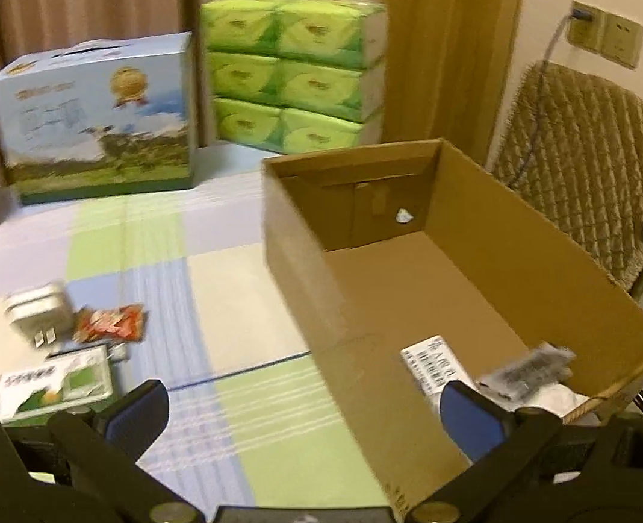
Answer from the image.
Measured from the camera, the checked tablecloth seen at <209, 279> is 473mm away.
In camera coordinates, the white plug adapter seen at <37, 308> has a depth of 346mm.
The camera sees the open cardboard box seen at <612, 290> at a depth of 309mm.
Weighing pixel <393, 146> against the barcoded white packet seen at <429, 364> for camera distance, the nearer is the barcoded white packet seen at <429, 364>.
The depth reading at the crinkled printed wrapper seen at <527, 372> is 330mm.
